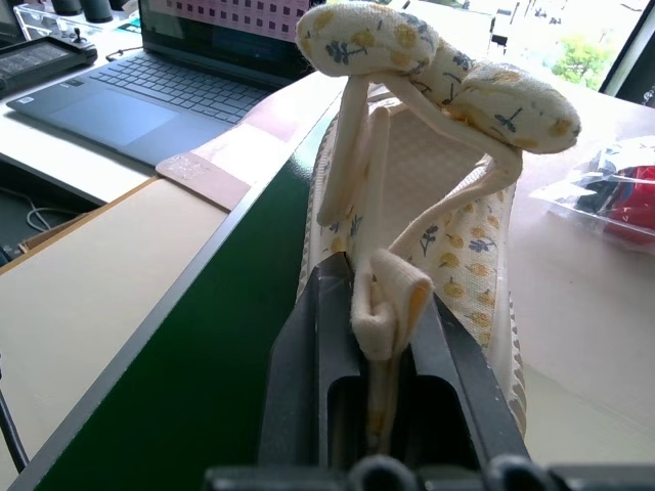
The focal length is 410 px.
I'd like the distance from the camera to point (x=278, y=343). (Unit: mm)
64 millimetres
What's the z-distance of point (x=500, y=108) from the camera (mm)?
83 millimetres
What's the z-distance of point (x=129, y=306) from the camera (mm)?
177 millimetres
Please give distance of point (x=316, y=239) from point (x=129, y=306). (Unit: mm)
110 millimetres
